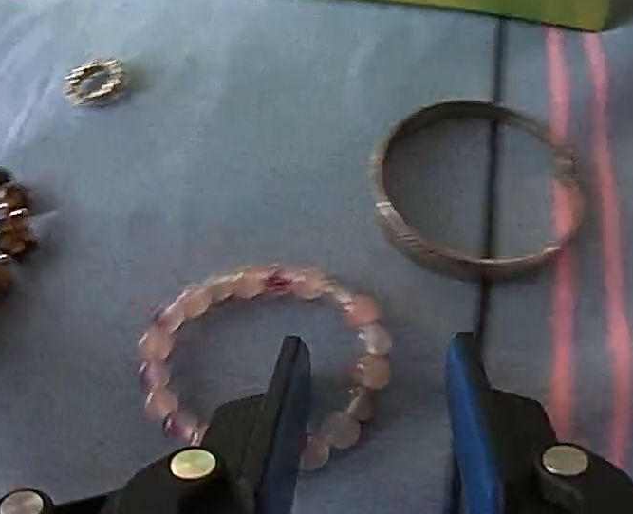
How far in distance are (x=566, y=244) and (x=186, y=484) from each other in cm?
11.4

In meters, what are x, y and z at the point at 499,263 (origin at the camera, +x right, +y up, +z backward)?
(0.046, -0.002, -0.141)

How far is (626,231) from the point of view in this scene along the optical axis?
5.74 inches

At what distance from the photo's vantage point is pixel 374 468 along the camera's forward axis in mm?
120

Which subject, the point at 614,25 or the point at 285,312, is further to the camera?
the point at 614,25

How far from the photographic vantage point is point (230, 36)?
8.07 inches

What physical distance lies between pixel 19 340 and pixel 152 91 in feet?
0.32

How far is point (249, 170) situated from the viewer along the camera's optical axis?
0.17 metres

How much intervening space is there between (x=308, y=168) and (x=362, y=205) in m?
0.02

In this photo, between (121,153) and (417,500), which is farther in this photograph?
(121,153)

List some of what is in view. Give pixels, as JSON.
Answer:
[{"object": "pink bead bracelet", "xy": [267, 357]}]

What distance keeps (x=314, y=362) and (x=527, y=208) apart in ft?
0.24

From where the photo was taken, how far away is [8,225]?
155 mm

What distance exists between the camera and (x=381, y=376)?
0.428 feet

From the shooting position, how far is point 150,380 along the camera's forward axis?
0.14 meters

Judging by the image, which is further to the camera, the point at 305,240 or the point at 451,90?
the point at 451,90

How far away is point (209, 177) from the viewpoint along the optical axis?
169 mm

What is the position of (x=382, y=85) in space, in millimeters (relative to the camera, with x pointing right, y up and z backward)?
(21, 56, -184)
